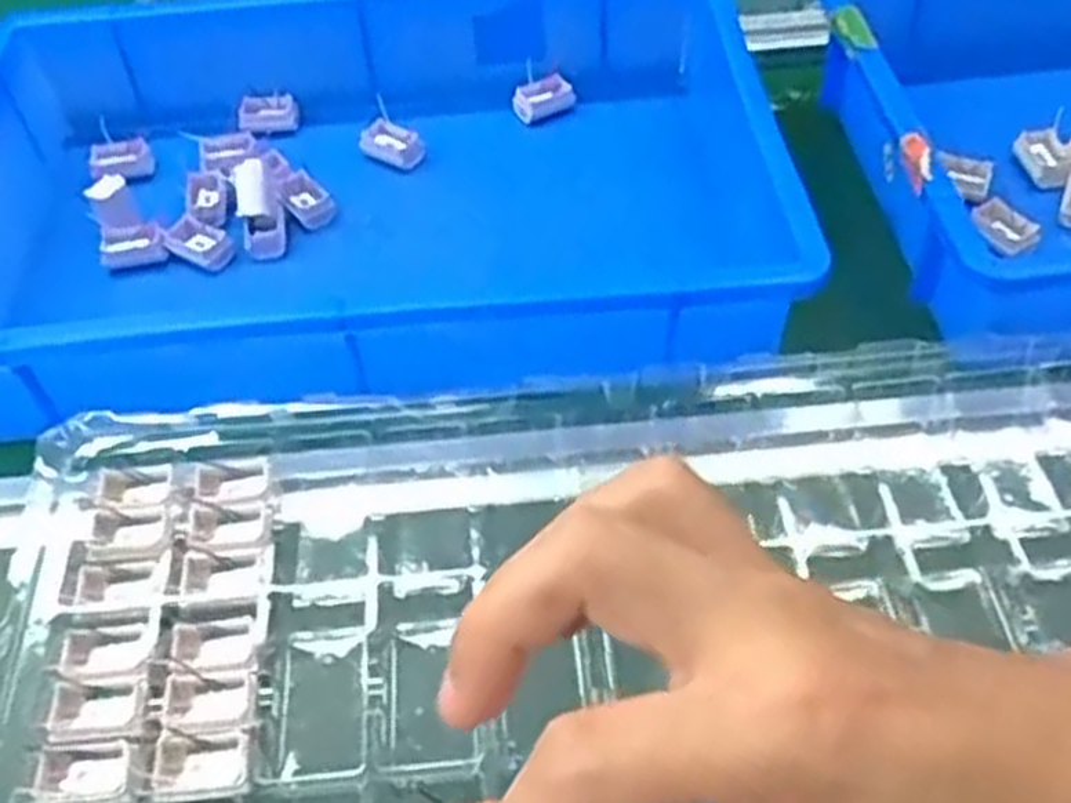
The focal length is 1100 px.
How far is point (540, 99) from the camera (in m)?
0.686
